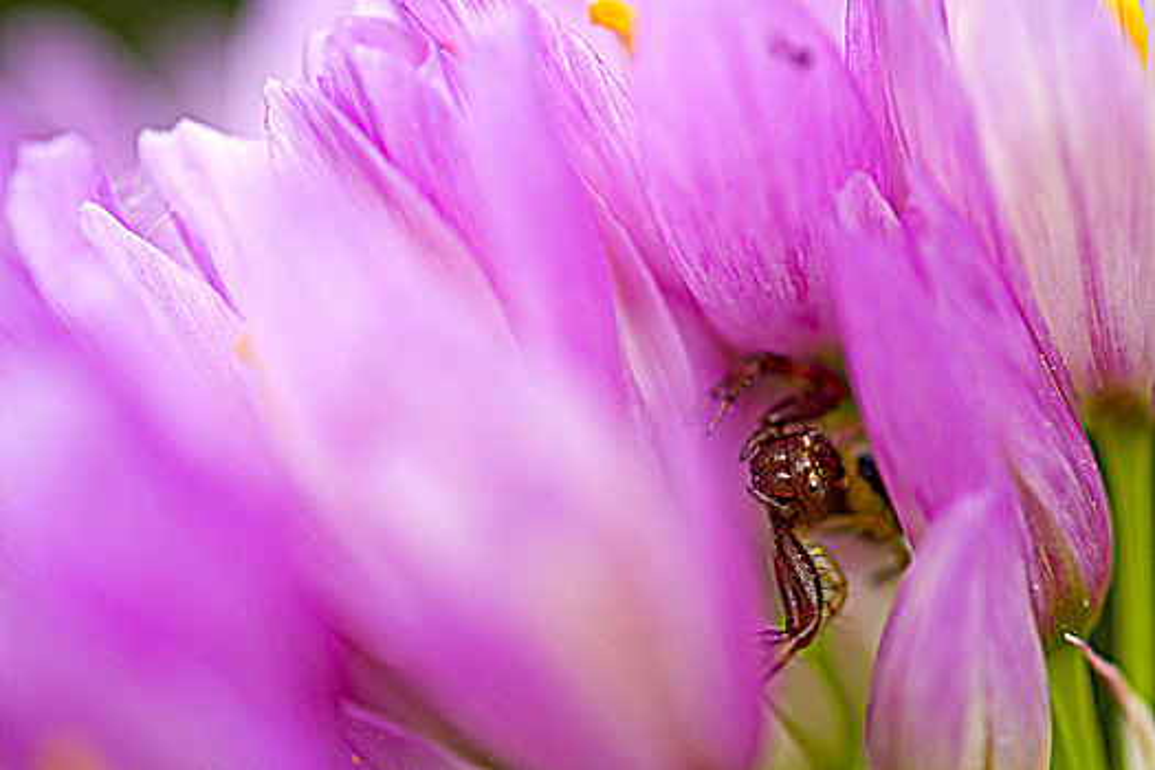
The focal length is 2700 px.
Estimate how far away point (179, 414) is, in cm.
5.9
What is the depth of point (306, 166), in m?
0.062
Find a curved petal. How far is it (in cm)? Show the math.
Position in the image: (980, 412)
Endpoints: (852, 192), (1094, 614)
Size in pixels = √((1094 - 852)² + (614 - 192)²) = 486 px
Real size ≈ 1.1 cm
Distance = focal length × real size / size in pixels = 2700 × 1.1 / 486 = 6.1 cm
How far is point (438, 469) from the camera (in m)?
0.057
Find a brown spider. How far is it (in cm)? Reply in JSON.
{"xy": [801, 493], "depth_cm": 6.8}
